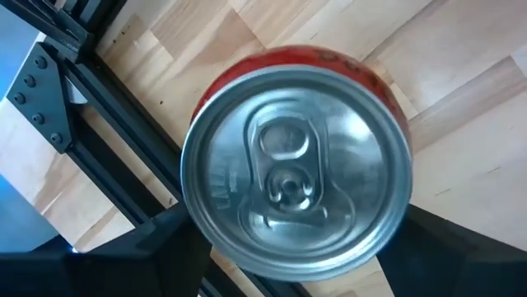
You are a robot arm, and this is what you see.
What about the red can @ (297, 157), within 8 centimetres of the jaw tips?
Yes.

